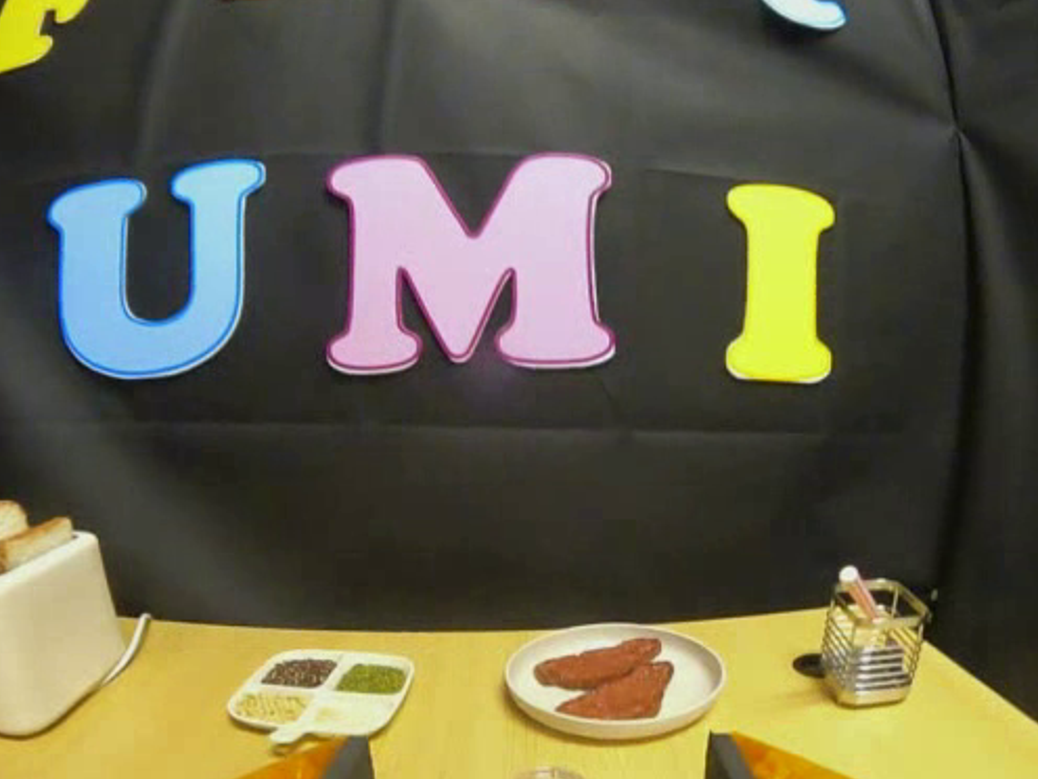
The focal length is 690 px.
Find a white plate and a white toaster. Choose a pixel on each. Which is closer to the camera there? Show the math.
White plate: pixel (697, 669), depth ≈ 60.1 cm
White toaster: pixel (19, 627), depth ≈ 42.7 cm
Depths: 42.7 < 60.1
Closer: white toaster
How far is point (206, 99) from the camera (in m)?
0.69
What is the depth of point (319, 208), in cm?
73.3
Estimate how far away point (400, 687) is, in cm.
57.3
